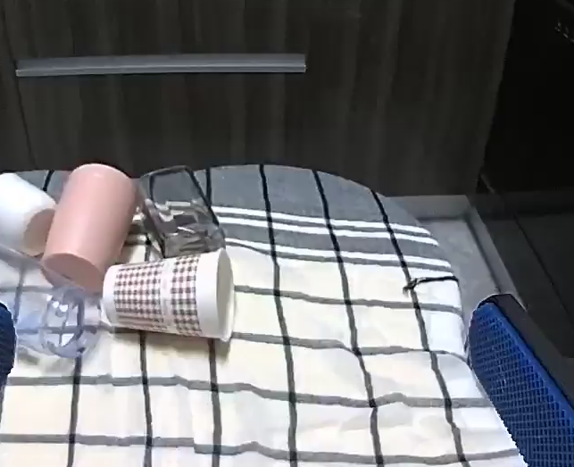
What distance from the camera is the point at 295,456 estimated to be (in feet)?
1.18

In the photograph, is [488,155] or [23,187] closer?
[23,187]

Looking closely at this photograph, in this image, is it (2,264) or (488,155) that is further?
(488,155)

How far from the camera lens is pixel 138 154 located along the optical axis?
112.1 centimetres

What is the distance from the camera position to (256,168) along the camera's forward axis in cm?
62.7

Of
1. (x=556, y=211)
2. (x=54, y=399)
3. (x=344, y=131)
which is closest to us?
(x=54, y=399)

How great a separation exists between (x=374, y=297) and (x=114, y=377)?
22.8cm

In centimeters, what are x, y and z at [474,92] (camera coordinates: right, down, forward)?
(39.5, -28.1, 106.9)

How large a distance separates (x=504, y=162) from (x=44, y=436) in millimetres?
975

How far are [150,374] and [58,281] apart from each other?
0.402ft

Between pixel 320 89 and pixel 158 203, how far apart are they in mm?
630

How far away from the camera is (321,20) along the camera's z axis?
965 millimetres

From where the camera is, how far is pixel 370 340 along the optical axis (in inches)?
17.44

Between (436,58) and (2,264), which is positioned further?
(436,58)

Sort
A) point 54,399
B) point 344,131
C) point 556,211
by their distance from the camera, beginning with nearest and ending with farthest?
point 54,399
point 556,211
point 344,131

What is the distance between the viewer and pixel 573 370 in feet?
0.28

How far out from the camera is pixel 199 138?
3.629 ft

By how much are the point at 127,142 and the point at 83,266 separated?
2.363ft

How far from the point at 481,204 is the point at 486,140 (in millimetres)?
142

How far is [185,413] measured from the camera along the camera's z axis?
0.38 meters

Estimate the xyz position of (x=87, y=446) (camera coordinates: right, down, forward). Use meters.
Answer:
(-0.136, 0.157, 0.353)

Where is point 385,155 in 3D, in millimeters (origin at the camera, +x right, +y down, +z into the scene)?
(212, -163, 1162)

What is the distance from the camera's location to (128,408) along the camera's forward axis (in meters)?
0.38
